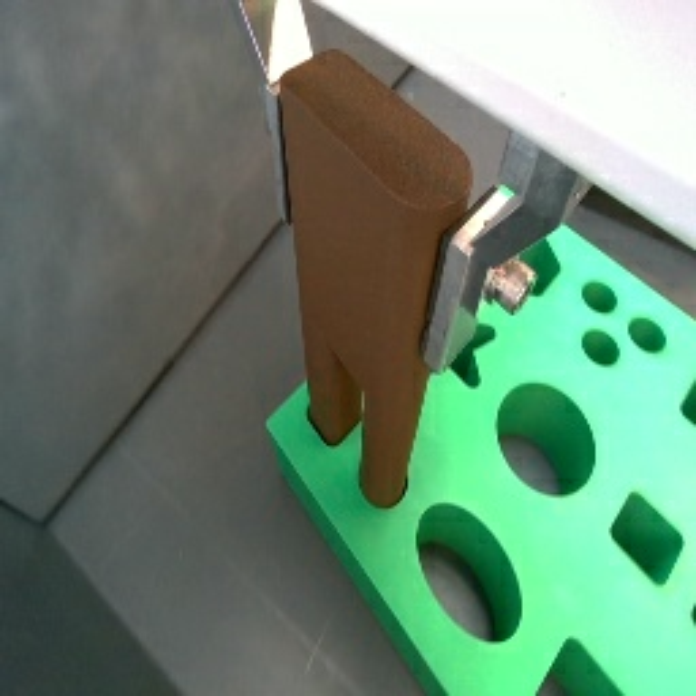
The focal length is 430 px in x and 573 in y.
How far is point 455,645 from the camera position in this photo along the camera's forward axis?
193 mm

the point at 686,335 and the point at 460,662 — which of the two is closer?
the point at 460,662

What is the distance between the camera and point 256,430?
0.302 meters

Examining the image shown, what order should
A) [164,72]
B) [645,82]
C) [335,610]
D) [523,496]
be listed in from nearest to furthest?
1. [645,82]
2. [523,496]
3. [335,610]
4. [164,72]

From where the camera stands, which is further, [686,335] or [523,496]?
[686,335]

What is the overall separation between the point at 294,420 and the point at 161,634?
4.81 inches

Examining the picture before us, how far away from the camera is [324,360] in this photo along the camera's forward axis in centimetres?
20.6

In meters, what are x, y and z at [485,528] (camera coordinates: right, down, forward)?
(0.075, 0.069, 0.219)

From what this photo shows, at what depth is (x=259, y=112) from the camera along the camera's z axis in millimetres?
374

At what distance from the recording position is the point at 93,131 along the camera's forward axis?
0.970 ft

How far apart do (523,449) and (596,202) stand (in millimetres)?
204

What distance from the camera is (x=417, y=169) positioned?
11.5 cm

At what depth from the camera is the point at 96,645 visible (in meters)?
0.217

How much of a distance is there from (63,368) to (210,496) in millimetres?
117

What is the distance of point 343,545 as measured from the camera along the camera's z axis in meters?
0.223

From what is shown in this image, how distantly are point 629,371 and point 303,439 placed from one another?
0.196 metres

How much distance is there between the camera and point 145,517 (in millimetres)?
277

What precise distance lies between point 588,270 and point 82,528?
361 mm

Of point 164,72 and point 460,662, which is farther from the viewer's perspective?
point 164,72

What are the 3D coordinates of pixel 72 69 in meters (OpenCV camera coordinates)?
(-0.184, -0.145, 0.289)

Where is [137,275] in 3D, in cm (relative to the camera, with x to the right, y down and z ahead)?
(-14.8, -4.1, 31.0)

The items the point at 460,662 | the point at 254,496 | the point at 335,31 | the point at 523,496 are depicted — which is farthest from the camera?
the point at 335,31

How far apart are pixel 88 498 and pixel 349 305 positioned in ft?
0.763
